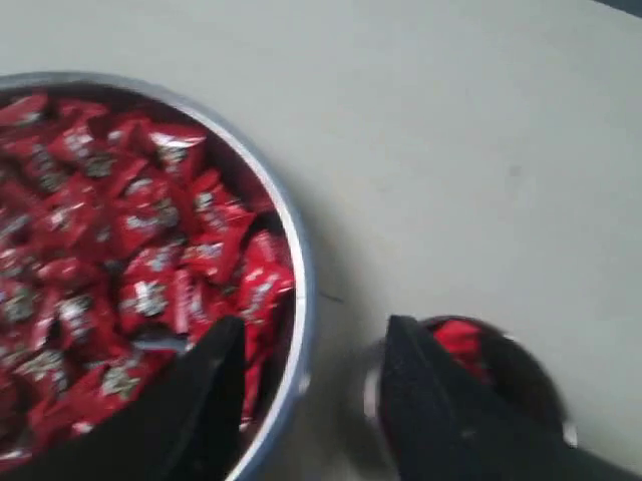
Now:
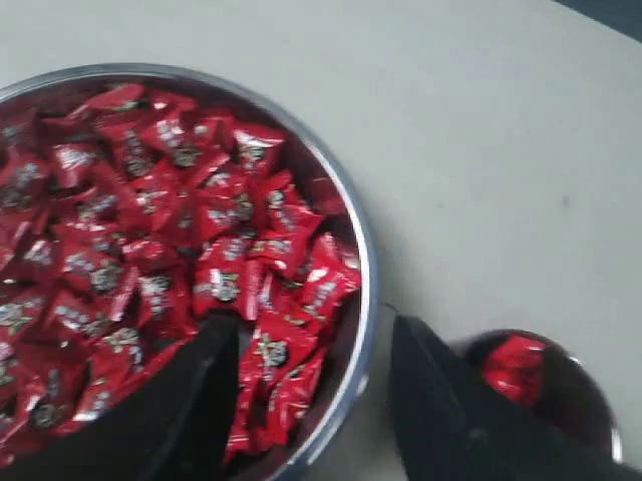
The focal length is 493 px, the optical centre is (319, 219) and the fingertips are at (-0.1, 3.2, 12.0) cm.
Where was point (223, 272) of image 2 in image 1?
[149, 284]
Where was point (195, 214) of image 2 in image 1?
[113, 227]
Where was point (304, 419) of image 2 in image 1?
[246, 430]
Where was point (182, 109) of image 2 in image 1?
[91, 116]
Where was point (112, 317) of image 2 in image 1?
[32, 346]
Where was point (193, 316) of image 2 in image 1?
[121, 334]
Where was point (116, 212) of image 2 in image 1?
[29, 234]
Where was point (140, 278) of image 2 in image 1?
[59, 300]
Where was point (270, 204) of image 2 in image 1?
[197, 208]
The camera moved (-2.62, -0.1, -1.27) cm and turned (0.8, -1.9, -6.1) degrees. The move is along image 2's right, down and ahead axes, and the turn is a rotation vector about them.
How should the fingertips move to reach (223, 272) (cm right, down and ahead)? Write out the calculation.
Same point in image 1: (149, 284)
Lens distortion: small
Without the rotation = (149, 284) rotated by (-0.8, 1.9, 6.1) degrees = (161, 273)
Shift in x = 161 - 223 = -62 px
Pixels from centre = 161 - 319 = -158 px
Depth = (focal length × move right - pixels from centre × move ahead) / shift = (493 × (-2.62) - (-158) × (-1.27)) / (-62) = (-1291.66 - 200.66) / (-62) = -1492.32 / (-62) = 24.1 cm
Right of the camera = (x - centre x) × depth / focal length = (223 - 319) × 24.1 / 493 = -4.7 cm
Down from the camera = (y - centre y) × depth / focal length = (272 - 219) × 24.1 / 493 = 2.6 cm
Offset = (right, down, depth) - fingertips = (-4.7, 2.6, 24.1) - (-0.1, 3.2, 12.0) = (-4.6, -0.6, 12.1) cm
Between the fingers? no
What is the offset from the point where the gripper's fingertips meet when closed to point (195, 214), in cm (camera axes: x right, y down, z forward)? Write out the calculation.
Same point in image 1: (113, 227)
Lens distortion: small
Without the rotation = (113, 227) rotated by (-0.8, 1.9, 6.1) degrees = (132, 213)
Shift in x = 132 - 195 = -63 px
Pixels from centre = 132 - 319 = -187 px
Depth = (focal length × move right - pixels from centre × move ahead) / shift = (493 × (-2.62) - (-187) × (-1.27)) / (-63) = (-1291.66 - 237.49) / (-63) = -1529.15 / (-63) = 24.3 cm
Right of the camera = (x - centre x) × depth / focal length = (195 - 319) × 24.3 / 493 = -6.1 cm
Down from the camera = (y - centre y) × depth / focal length = (214 - 219) × 24.3 / 493 = -0.2 cm
Offset = (right, down, depth) - fingertips = (-6.1, -0.2, 24.3) - (-0.1, 3.2, 12.0) = (-6.0, -3.4, 12.3) cm
Between the fingers? no
